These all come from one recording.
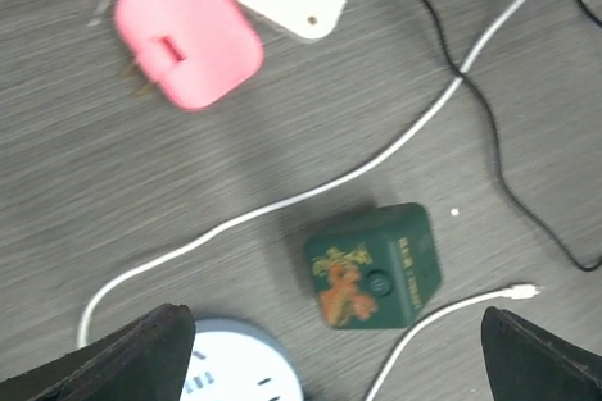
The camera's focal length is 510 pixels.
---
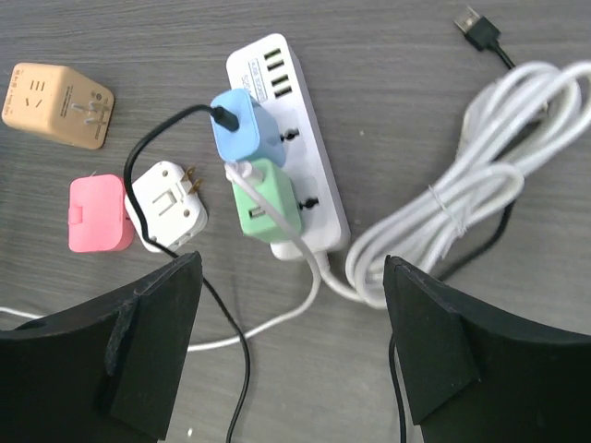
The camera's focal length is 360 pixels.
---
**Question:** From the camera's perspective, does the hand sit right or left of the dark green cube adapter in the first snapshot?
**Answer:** Left.

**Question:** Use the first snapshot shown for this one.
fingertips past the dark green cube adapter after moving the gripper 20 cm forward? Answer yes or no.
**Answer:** Yes.

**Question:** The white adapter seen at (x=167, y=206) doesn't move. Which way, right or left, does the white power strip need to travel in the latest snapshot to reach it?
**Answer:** Left.

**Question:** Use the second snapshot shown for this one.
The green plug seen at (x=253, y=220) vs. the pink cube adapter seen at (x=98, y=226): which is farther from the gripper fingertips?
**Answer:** The pink cube adapter.

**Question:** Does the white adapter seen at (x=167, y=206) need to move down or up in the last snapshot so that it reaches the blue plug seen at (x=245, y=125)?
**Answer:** Up.

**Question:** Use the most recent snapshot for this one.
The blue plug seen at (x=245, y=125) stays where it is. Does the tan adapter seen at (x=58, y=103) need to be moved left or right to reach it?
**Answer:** Right.

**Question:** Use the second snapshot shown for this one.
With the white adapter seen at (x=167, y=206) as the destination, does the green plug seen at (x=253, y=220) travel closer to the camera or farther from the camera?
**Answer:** Farther.

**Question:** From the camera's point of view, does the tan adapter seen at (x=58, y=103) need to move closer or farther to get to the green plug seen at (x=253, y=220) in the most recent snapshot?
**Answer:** Closer.

